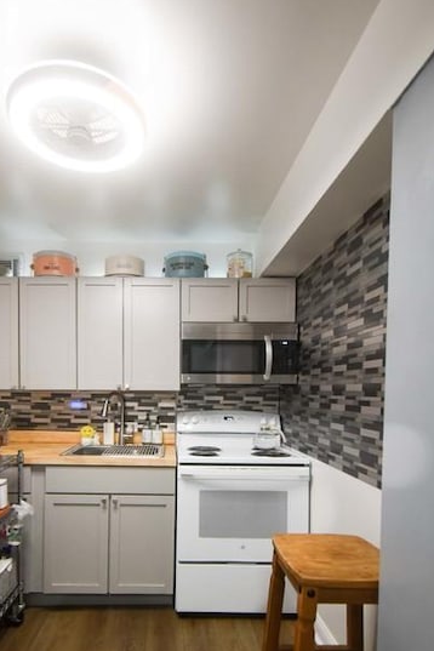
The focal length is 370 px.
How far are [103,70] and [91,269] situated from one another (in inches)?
66.1

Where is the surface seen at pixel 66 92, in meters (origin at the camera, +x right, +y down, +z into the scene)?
(-0.50, -0.70, 1.32)

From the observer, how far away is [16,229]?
8.84ft

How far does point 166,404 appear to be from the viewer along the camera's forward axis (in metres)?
2.68

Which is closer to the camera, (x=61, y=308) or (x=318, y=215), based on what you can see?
(x=318, y=215)

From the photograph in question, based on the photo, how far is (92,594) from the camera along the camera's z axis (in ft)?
5.70

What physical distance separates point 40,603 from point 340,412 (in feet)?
6.55

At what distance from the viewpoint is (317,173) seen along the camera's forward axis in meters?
1.75

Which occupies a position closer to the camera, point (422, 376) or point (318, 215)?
point (422, 376)

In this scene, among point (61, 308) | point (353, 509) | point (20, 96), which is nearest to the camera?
point (20, 96)

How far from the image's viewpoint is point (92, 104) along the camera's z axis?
1.39 meters

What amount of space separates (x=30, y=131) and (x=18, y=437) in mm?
2032

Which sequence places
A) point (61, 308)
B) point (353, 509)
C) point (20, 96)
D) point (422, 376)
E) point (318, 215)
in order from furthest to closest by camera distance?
point (61, 308) → point (318, 215) → point (353, 509) → point (20, 96) → point (422, 376)

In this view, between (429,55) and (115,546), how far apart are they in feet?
7.41

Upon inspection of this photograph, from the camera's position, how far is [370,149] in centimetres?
137

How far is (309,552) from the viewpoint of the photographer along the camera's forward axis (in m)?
1.15

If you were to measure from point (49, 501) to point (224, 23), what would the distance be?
2.19 meters

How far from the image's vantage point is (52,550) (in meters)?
1.76

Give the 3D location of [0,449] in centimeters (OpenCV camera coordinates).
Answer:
(-141, 82, 208)

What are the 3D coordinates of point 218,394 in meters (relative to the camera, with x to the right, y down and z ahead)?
(-0.01, 0.58, 2.73)

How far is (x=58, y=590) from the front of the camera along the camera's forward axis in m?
1.71

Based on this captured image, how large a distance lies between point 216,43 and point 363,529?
1848 millimetres

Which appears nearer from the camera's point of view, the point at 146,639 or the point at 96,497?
the point at 146,639
